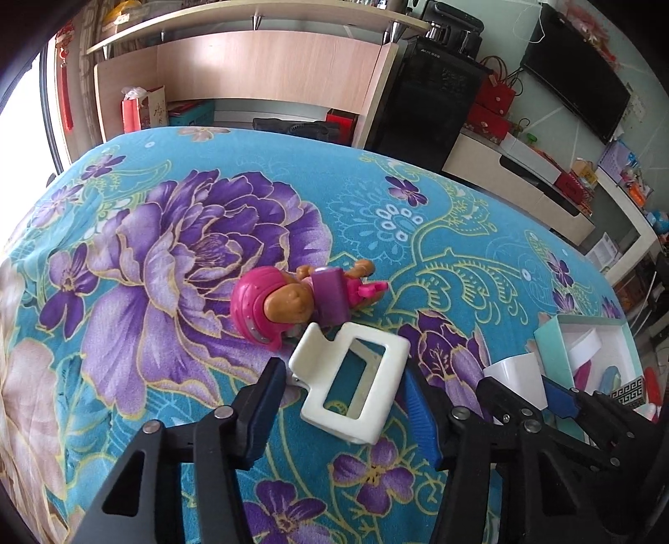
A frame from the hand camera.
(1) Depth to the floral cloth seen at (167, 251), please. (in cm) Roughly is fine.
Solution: 15 centimetres.
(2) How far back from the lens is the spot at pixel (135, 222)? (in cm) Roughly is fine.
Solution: 15 centimetres.
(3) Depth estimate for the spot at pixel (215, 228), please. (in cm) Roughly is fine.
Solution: 17 centimetres.
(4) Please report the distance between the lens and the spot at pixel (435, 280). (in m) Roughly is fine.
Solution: 0.19 metres.
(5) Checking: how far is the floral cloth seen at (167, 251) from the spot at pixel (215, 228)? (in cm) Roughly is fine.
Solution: 4 centimetres.
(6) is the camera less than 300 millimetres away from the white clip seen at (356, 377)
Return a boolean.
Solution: True
